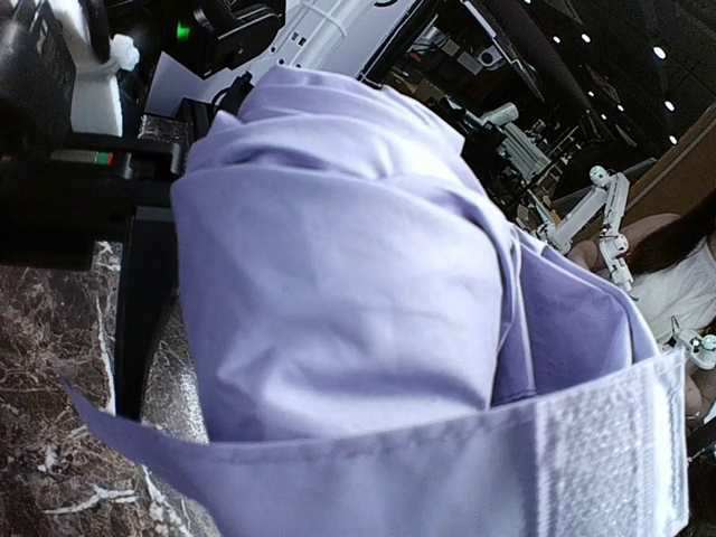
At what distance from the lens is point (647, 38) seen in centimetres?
273.8

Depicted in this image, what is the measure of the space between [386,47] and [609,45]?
195.54 inches

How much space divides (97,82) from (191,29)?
0.331ft

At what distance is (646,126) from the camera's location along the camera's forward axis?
13.094 feet

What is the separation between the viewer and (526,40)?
4.848 m

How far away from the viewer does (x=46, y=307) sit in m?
0.249

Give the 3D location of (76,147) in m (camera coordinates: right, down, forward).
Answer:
(-0.088, -0.040, 0.099)

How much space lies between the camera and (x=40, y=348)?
22.8 cm

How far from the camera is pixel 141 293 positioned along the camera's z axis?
0.342 feet

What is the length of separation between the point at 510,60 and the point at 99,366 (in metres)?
0.717

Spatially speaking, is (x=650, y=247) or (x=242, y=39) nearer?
(x=242, y=39)

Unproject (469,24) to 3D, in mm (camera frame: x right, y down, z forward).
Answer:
(221, -452, 582)

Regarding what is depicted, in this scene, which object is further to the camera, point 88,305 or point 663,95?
point 663,95

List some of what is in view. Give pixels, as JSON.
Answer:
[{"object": "strap", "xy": [448, 470]}]

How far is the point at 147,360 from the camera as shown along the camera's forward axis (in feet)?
0.351

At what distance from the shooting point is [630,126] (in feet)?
14.182

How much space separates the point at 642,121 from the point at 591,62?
1.110m

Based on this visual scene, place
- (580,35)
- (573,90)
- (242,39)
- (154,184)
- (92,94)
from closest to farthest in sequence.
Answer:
(92,94) → (154,184) → (242,39) → (580,35) → (573,90)
